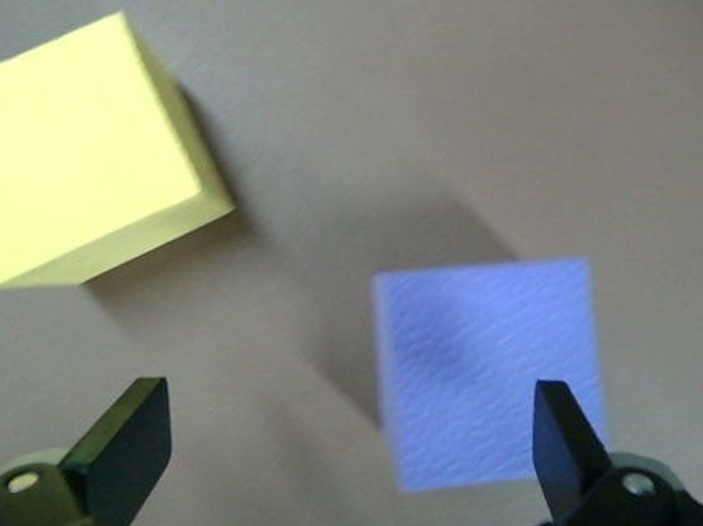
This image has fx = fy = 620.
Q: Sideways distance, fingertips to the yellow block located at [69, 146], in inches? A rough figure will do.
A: 3 in left, more or less.
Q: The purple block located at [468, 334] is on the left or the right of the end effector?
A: Confirmed: right.
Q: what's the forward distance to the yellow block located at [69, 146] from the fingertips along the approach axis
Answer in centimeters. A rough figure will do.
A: The yellow block located at [69, 146]: 2 cm.
